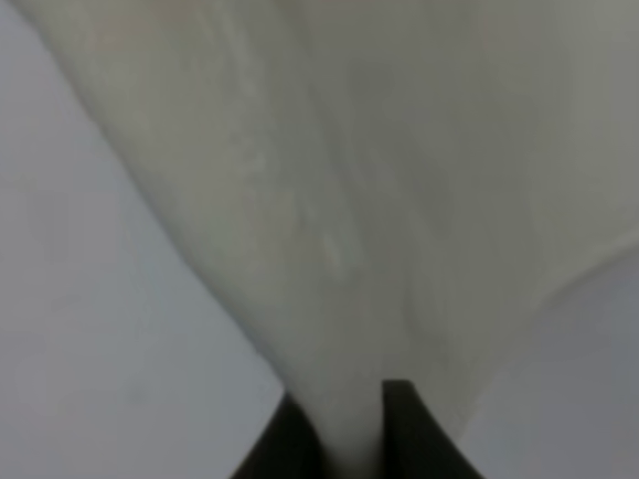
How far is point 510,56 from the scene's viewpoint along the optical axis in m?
0.198

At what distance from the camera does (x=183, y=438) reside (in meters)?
0.258

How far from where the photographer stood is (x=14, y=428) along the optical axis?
26.4 cm

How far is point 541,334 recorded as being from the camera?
8.73 inches

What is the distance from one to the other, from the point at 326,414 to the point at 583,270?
0.143 m

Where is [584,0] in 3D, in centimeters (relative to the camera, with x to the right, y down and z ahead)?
(7.6, -6.9, 19.5)

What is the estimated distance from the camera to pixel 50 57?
20.5 centimetres

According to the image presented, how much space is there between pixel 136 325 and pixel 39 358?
0.043 meters

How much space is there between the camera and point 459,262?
213 millimetres

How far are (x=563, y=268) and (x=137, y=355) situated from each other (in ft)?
0.499

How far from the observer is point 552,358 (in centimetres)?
22.5

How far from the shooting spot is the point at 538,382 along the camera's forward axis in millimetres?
229

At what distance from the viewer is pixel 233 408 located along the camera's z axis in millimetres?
251

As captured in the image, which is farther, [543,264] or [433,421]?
[543,264]

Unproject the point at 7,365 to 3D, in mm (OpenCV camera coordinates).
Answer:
(-116, 47, 255)

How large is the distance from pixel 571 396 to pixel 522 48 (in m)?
0.119

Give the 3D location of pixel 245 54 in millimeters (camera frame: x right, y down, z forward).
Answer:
(-22, -54, 198)

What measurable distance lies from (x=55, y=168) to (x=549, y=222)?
15.9 centimetres

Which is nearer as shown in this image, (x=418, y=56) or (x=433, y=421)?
(x=433, y=421)

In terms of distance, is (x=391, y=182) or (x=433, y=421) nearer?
(x=433, y=421)

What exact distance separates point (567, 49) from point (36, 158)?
0.169m
